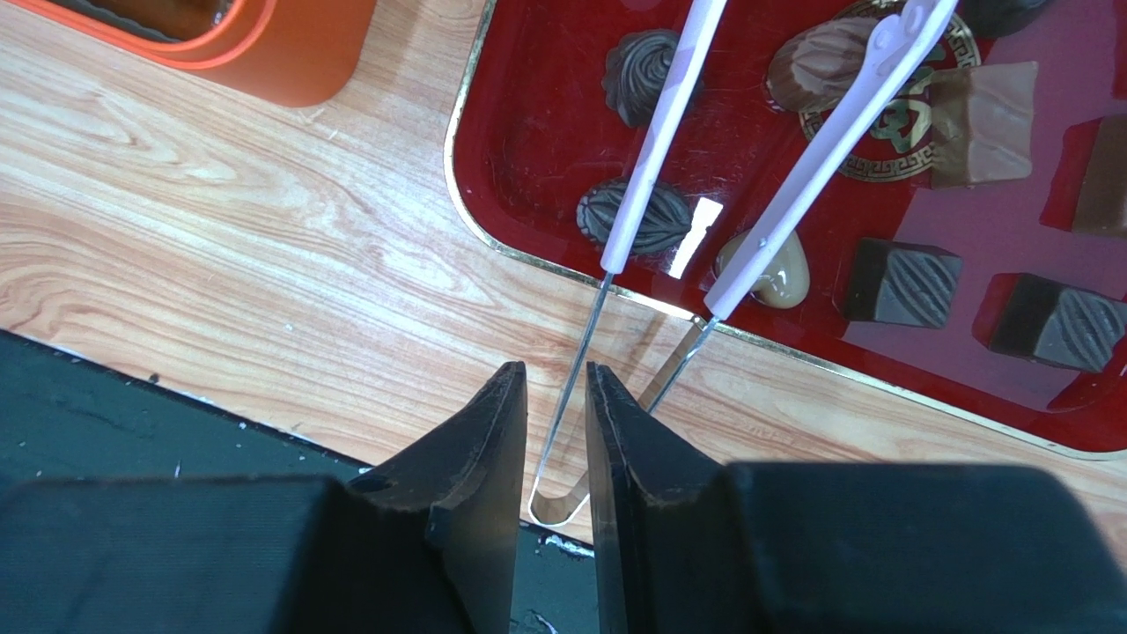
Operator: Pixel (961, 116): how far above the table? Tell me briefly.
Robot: It's 0.6 in up.
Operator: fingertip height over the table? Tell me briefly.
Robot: I'd estimate 1.8 in.
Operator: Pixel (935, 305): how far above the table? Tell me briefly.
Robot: Its height is 0.7 in.
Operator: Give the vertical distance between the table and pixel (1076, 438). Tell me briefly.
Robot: It's 0.6 in up.
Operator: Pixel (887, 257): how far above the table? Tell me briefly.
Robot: It's 0.6 in up.
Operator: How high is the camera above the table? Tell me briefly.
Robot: The camera is at 7.5 in.
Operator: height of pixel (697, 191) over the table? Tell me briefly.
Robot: Its height is 0.0 in.
